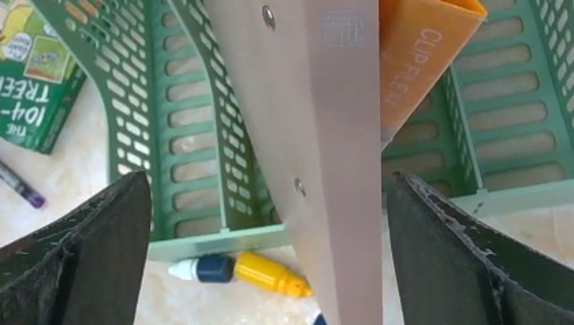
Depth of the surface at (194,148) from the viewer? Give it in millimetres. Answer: 483
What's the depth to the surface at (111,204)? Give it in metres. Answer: 0.116
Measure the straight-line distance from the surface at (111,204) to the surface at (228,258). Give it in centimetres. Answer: 34.4
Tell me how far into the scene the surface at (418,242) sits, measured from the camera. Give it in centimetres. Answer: 11.9
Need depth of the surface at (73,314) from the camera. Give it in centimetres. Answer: 9.3
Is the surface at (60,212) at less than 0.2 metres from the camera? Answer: no
